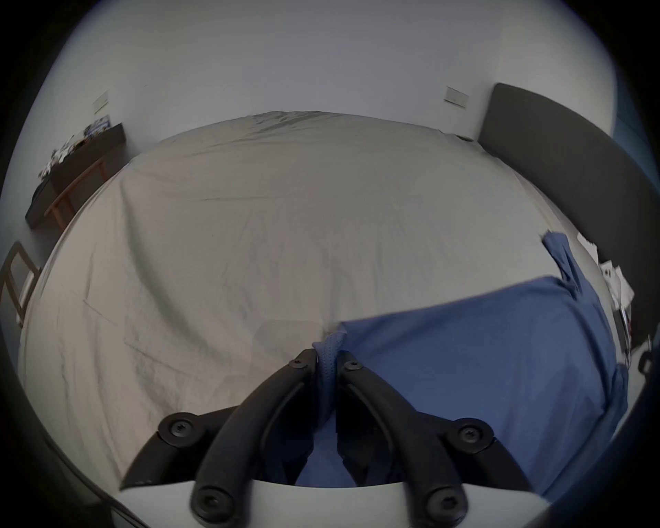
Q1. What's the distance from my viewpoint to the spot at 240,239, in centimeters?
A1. 18 cm

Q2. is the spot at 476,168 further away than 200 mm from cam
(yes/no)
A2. Yes

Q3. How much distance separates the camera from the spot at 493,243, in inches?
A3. 8 in

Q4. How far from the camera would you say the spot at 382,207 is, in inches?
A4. 9 in

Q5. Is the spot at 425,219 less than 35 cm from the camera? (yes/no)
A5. Yes

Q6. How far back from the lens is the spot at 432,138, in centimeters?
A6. 64 cm

